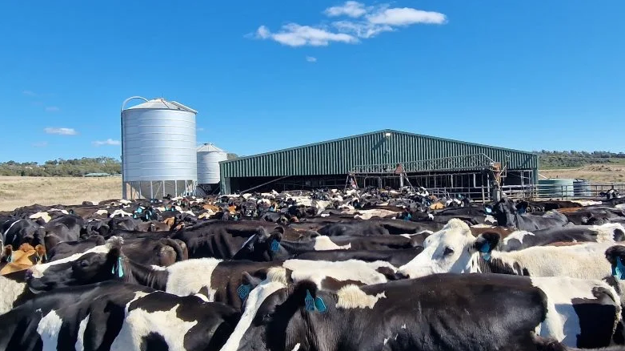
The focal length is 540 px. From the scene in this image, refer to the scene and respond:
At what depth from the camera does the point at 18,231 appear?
16.0m

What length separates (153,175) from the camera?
44.8 m

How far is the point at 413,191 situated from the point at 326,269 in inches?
1205

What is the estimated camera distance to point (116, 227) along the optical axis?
16126 mm

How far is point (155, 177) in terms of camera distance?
44.8m

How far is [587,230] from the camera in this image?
9.09 meters

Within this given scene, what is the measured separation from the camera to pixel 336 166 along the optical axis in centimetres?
5042

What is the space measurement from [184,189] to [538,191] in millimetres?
28381

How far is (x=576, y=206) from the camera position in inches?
782

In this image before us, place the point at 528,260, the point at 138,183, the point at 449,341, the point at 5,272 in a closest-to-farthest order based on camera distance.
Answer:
the point at 449,341, the point at 528,260, the point at 5,272, the point at 138,183

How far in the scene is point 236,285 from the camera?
6610 mm

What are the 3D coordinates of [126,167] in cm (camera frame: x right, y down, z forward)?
(-1498, -65, 4504)

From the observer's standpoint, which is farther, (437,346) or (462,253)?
(462,253)

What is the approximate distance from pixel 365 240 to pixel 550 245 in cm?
344

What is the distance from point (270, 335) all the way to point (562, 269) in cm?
397

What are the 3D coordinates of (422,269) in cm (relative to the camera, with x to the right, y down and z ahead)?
(137, 117, 652)

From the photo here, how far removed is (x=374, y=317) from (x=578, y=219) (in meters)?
11.8

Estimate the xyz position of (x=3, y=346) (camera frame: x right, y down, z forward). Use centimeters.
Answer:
(-269, 150, 491)

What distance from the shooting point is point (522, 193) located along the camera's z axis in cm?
3410

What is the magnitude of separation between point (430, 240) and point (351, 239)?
8.87 feet

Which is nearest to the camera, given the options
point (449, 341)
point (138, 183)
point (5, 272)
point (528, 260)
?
point (449, 341)

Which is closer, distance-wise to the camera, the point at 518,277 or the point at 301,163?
the point at 518,277

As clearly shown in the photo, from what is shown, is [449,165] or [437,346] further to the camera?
[449,165]
